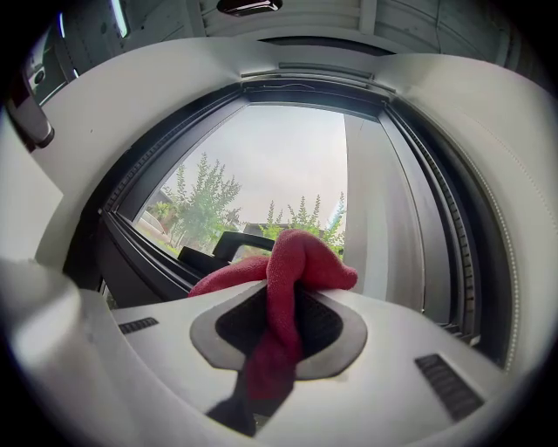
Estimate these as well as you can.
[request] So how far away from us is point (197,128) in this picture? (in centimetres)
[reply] 34.6 cm
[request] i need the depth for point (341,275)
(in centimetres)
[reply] 9.1 cm
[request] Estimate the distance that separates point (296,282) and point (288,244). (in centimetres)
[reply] 3.0 cm
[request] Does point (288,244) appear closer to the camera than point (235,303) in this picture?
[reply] no
